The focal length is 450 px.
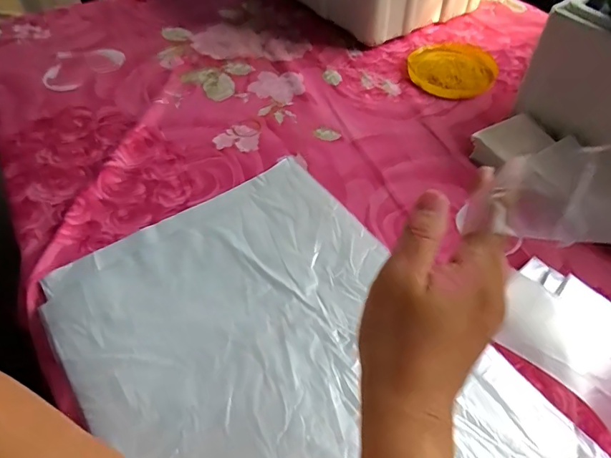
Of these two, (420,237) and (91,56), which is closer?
(420,237)

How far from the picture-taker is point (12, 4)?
6.131 feet

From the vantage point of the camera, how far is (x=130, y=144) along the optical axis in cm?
58.7

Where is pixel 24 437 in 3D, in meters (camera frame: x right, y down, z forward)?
(-0.164, 0.122, 0.263)

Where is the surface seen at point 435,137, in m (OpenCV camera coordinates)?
(0.176, -0.124, 0.608)

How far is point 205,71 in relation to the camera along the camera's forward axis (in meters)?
0.70

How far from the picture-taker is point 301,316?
42.7cm

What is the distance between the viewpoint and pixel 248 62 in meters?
0.72

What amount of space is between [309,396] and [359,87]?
470 millimetres

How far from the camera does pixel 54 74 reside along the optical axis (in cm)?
70.0

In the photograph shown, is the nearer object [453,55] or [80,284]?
[80,284]

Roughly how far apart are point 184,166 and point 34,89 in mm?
339

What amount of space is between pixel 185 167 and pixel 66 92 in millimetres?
286

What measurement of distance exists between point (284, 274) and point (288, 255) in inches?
0.87

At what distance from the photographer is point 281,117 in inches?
24.72

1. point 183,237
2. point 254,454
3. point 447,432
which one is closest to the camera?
point 447,432

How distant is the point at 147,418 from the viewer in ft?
1.22

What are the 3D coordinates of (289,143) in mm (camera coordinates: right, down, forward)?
(-21, -110, 577)

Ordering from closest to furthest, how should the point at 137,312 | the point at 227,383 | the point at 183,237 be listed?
the point at 227,383 → the point at 137,312 → the point at 183,237

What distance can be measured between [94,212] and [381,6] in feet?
1.70

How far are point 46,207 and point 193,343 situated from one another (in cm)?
28.2

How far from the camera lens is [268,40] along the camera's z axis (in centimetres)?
74.1
